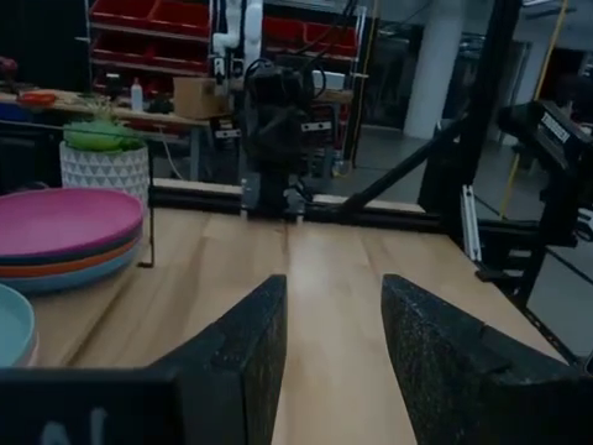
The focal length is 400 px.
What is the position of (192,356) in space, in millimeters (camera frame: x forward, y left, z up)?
(63, 16, -21)

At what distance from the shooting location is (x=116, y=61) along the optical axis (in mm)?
3453

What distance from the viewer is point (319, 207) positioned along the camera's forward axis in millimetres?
817

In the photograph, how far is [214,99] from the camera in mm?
2688

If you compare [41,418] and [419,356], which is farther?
[419,356]

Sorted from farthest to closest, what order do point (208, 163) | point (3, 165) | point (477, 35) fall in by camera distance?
point (477, 35) → point (208, 163) → point (3, 165)

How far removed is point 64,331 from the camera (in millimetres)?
353

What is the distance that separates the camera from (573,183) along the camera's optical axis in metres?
0.764

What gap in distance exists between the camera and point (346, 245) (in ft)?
2.349

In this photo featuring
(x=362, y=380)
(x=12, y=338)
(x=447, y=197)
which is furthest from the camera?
(x=447, y=197)

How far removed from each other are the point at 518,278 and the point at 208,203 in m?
0.642

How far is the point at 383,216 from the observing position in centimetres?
82.1

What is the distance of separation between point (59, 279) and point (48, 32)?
13.137ft

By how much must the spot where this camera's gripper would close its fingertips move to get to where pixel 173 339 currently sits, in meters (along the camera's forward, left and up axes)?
(0.322, 0.145, -0.106)

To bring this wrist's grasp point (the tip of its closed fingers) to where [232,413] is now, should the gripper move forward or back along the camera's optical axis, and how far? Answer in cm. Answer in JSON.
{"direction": "back", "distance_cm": 5.5}

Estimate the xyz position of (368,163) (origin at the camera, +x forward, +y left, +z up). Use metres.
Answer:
(4.182, -0.756, 0.614)

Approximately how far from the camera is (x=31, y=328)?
0.302 metres

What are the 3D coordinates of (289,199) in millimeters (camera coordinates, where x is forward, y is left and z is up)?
(804, 13, 46)

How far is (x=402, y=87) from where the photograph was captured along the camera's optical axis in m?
4.960

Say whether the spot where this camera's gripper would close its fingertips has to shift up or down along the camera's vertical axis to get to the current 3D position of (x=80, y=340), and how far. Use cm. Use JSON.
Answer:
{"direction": "down", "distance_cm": 8.5}

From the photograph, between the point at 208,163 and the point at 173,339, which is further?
the point at 208,163

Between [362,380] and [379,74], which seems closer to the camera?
[362,380]

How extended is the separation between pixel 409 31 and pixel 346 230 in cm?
475.6

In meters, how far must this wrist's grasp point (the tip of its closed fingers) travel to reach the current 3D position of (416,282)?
0.540

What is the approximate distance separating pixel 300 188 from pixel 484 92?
389 millimetres

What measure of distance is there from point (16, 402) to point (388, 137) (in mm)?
5428

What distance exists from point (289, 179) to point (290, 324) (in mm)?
381
